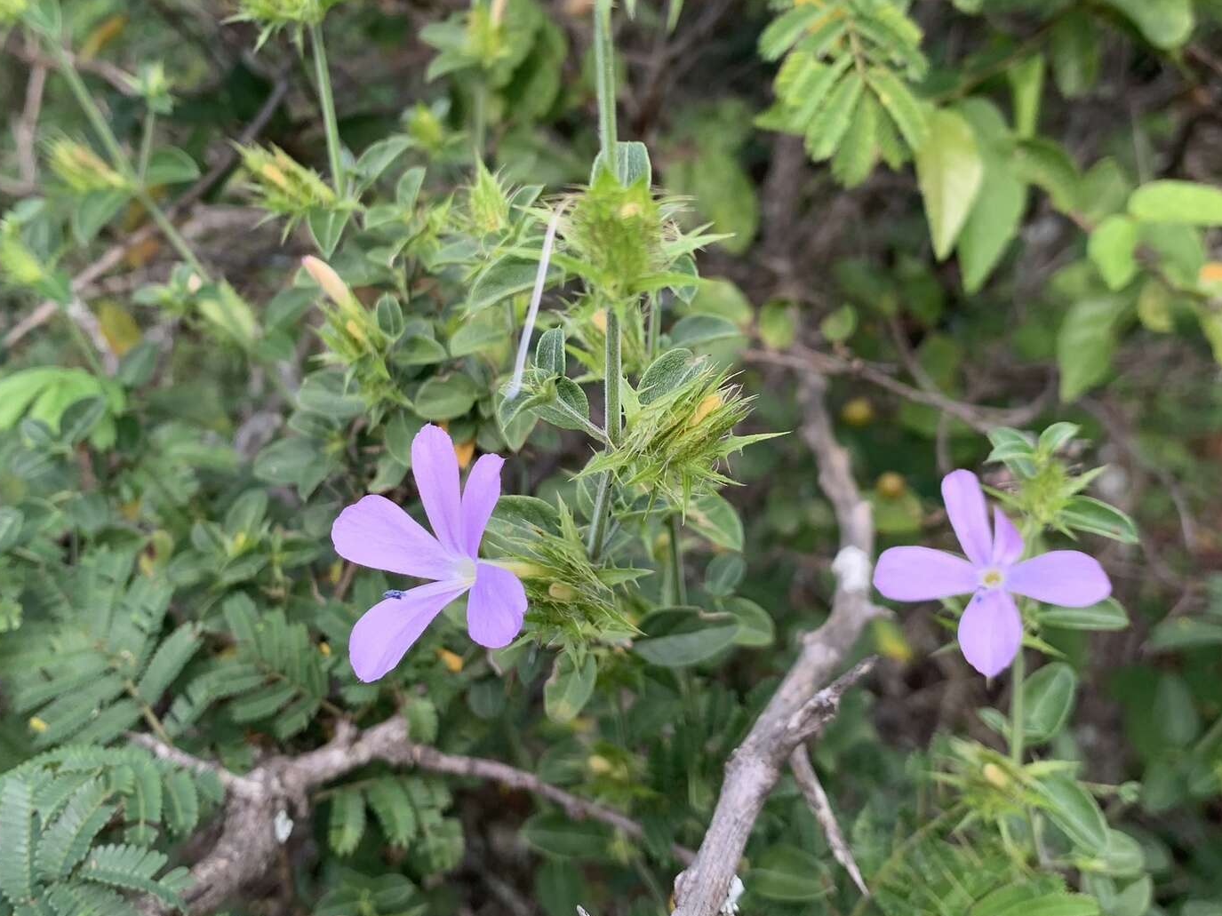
Prompt: Judging by the image, how wide do you think the purple flower seen at <430, 558> is?
Response: 3.9 cm

Prompt: how long the white thread on stem seen at <533, 307> is?
Response: 3.0 cm.

Prompt: Which is more close to camera, the white thread on stem seen at <533, 307> or the flower stalk seen at <319, 49>?
Response: That would be the white thread on stem.

Prompt: Can you measure the flower stalk seen at <319, 49> to the white thread on stem seen at <533, 307>?
Response: It's about 11.1 cm.

Prompt: Determine the distance from the green stem seen at <611, 165> to the purple flower seen at <430, 558>.
Response: ~7.2 cm

